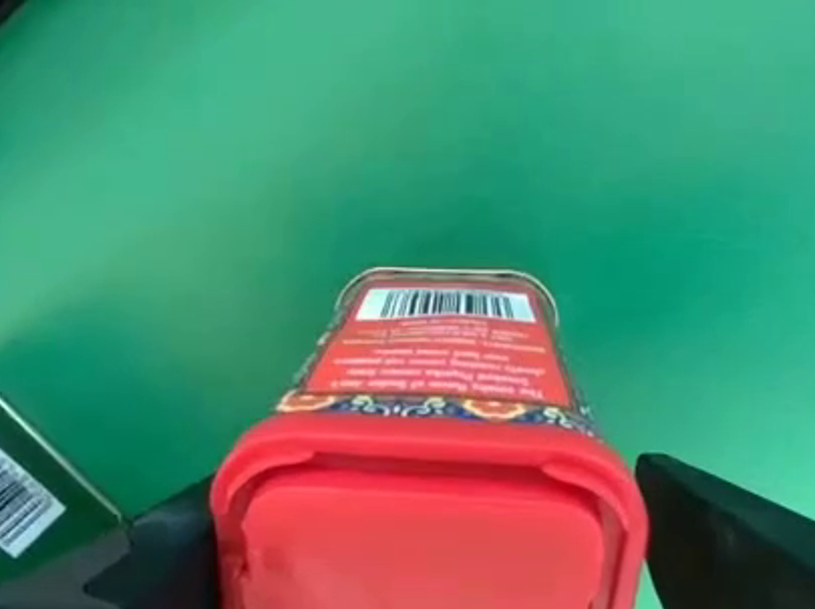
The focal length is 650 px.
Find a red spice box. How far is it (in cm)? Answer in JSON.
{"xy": [427, 505], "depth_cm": 8.2}
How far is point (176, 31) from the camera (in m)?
0.141
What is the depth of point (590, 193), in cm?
14.7
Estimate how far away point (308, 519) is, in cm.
8.4
